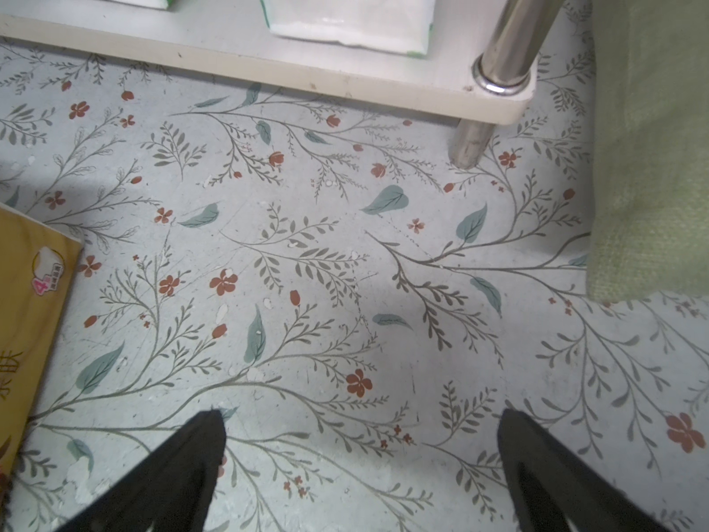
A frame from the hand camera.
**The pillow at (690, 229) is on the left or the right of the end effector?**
Right.

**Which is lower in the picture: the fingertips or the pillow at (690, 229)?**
The fingertips.

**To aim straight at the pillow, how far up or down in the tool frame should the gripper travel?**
47mm up.

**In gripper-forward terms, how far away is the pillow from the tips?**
Roughly 44mm.

